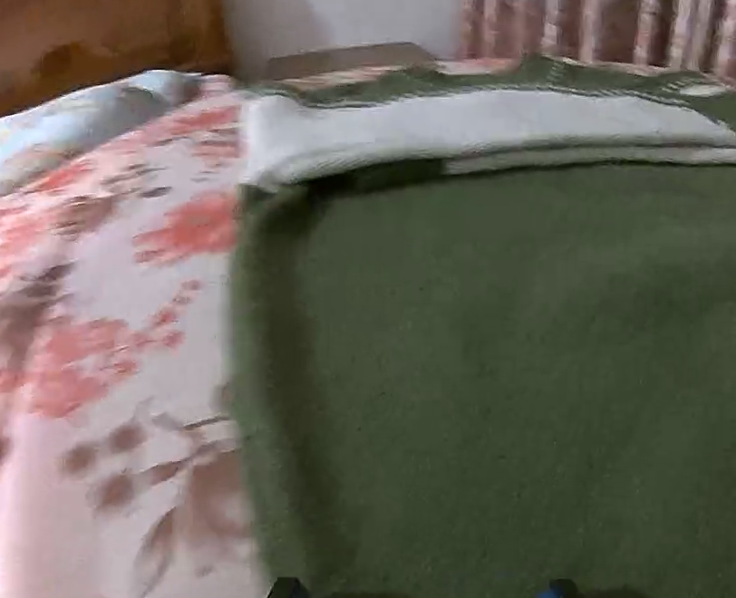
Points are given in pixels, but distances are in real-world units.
The point at (x=58, y=93) to the point at (x=211, y=313), how far? Answer: 66.6 inches.
The point at (x=623, y=499) to the point at (x=358, y=90), how far? Answer: 14.6 inches.
The point at (x=386, y=583) to the point at (x=84, y=184), how far? Answer: 14.7 inches.
Could you estimate how much farther the point at (x=84, y=184) is from the camera than the point at (x=623, y=499)? Answer: 10.1 inches.
How far away from the viewer does the point at (x=386, y=583) sit? Answer: 4.3 inches.
